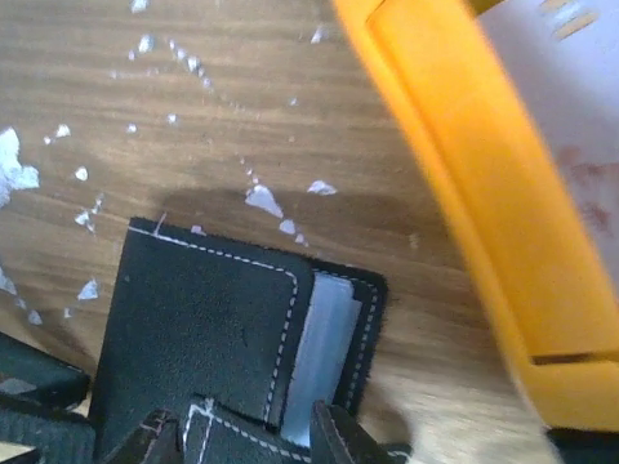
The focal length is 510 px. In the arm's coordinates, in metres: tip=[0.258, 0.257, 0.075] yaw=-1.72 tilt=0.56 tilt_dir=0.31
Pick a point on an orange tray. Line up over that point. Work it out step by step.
Orange tray: pixel (406, 5)
Spot straight below the gripper: (283, 396)
Offset right in the image ≈ 0.032 m
Offset up in the image ≈ 0.091 m
Image right, in the arm's axes = (cos(yaw), sin(yaw)) = (cos(-1.72), sin(-1.72)) = (-0.149, -0.989)
Image up, in the arm's axes = (-sin(yaw), cos(yaw)) = (0.989, -0.149)
Move = offset right × image right + offset up × image up = 0.032 × (-0.149, -0.989) + 0.091 × (0.989, -0.149) = (0.085, -0.045) m
Goal = tip + move = (0.258, 0.257) + (0.085, -0.045) = (0.343, 0.212) m
Length of the move = √(0.085² + (-0.045)²) = 0.096 m
Lined up to begin with (within 0.02 m)? 0.096 ≥ 0.02, so no
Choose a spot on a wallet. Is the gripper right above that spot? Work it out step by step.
Wallet: pixel (230, 334)
Spot straight below the gripper: (283, 396)
Offset right in the image ≈ -0.015 m
Offset up in the image ≈ 0.015 m
Image right, in the arm's axes = (cos(yaw), sin(yaw)) = (cos(-1.72), sin(-1.72)) = (-0.149, -0.989)
Image up, in the arm's axes = (-sin(yaw), cos(yaw)) = (0.989, -0.149)
Move = offset right × image right + offset up × image up = -0.015 × (-0.149, -0.989) + 0.015 × (0.989, -0.149) = (0.017, 0.013) m
Goal = tip + move = (0.258, 0.257) + (0.017, 0.013) = (0.275, 0.270) m
Length of the move = √(0.017² + 0.013²) = 0.021 m
Lined up (within 0.02 m)? 0.021 ≥ 0.02, so no
